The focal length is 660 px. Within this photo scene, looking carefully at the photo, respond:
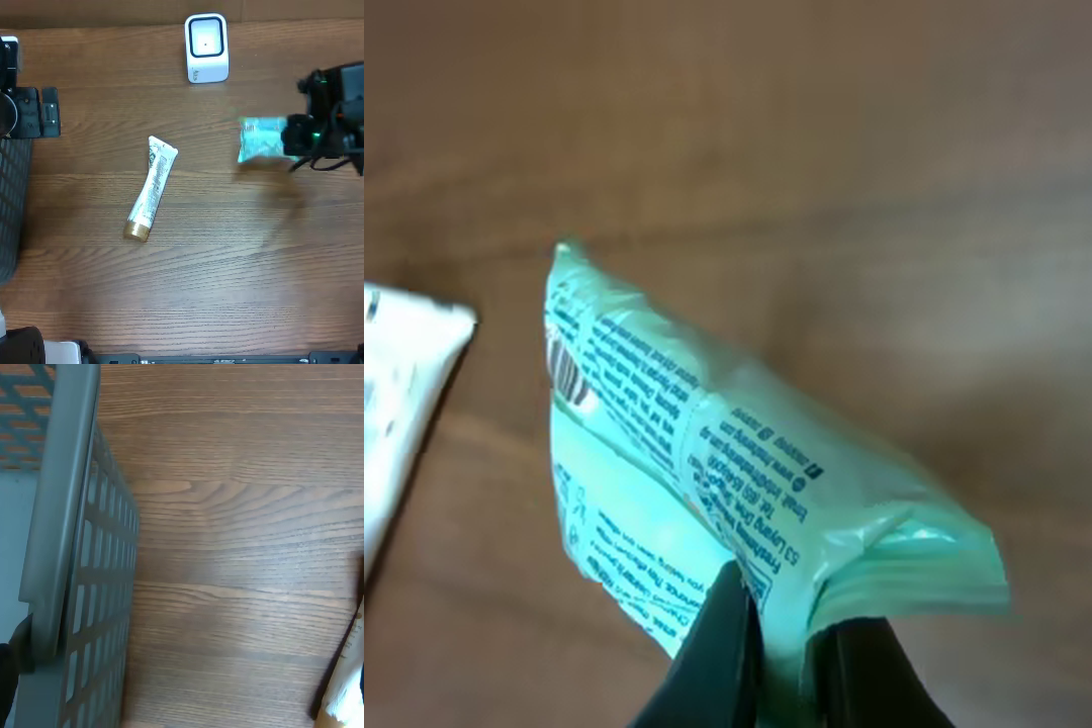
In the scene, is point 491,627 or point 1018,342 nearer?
point 1018,342

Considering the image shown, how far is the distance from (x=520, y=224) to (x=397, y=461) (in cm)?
11.9

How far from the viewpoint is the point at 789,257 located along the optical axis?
9.83 inches

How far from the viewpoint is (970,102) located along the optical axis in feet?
0.743

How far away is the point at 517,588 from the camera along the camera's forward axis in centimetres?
28.9

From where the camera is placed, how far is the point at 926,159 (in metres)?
0.231

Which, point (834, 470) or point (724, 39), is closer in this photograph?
point (834, 470)

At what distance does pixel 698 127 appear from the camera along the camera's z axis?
0.269 metres

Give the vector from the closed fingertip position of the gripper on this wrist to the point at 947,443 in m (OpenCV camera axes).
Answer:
(0.067, -0.007, 0.128)

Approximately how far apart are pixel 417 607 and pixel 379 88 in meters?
0.252

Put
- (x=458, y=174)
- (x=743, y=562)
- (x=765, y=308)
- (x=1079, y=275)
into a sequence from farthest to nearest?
1. (x=458, y=174)
2. (x=765, y=308)
3. (x=1079, y=275)
4. (x=743, y=562)

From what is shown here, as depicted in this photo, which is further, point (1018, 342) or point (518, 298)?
point (518, 298)

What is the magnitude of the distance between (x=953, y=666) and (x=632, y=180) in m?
0.223

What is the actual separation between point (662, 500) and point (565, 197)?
0.703 feet

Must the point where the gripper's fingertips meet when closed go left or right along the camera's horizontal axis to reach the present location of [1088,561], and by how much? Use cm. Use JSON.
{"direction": "right", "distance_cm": 10.8}

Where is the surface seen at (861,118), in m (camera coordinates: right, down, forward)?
(0.051, -0.092, 0.242)

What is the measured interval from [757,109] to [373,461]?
0.221m

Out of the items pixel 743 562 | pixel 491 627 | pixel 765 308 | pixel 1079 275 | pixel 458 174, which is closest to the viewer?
pixel 743 562

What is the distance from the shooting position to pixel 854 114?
0.798 feet

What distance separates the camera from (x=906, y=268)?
0.232m

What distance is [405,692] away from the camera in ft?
1.015

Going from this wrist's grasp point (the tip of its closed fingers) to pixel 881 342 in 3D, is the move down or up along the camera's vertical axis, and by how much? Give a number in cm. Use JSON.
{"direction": "up", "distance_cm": 4.2}

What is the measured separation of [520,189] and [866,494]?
264mm

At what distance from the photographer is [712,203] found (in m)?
0.264

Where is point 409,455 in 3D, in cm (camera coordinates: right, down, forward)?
(-14.2, 4.1, 30.8)

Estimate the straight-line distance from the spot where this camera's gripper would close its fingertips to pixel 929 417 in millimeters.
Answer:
146

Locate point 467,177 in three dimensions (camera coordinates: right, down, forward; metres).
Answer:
(-0.119, -0.087, 0.315)
